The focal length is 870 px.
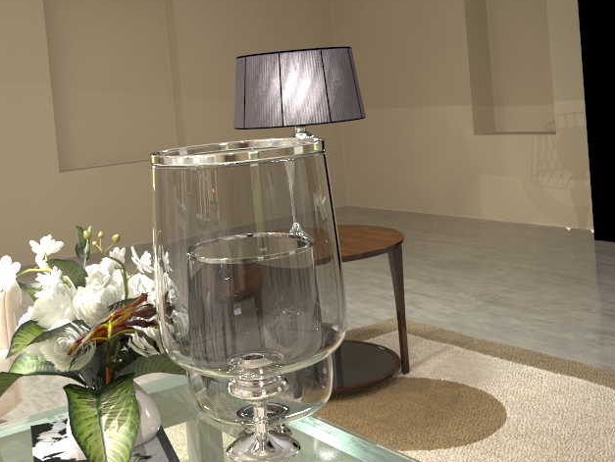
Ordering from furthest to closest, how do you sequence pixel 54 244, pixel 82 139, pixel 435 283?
pixel 82 139
pixel 435 283
pixel 54 244

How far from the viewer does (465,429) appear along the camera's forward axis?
8.86ft

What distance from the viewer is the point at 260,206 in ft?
3.47

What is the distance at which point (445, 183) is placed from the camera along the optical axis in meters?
6.63

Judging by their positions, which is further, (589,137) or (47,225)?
(47,225)

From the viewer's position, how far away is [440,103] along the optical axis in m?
6.52

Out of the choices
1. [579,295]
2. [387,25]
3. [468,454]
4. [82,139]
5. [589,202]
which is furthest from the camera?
[387,25]

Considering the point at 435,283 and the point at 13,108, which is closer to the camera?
the point at 435,283

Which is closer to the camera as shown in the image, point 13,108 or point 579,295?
point 579,295

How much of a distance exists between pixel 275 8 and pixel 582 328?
4.20 metres

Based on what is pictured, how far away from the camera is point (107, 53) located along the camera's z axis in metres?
6.28

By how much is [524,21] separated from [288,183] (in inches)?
213

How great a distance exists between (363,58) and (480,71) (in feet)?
3.79

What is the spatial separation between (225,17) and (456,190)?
223 cm

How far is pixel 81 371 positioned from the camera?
1751 mm

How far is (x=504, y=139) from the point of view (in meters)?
6.11

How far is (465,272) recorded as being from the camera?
4781mm

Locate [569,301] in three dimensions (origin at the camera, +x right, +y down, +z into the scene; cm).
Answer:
(117, 31, 406)

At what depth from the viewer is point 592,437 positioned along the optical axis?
8.49 ft

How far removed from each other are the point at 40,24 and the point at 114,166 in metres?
1.15

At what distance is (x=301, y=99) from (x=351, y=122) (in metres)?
4.56

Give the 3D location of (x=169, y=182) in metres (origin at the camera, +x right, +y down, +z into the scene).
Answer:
(-0.17, -0.06, 1.08)

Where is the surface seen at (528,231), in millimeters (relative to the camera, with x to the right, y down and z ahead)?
(1423, -3, 5785)
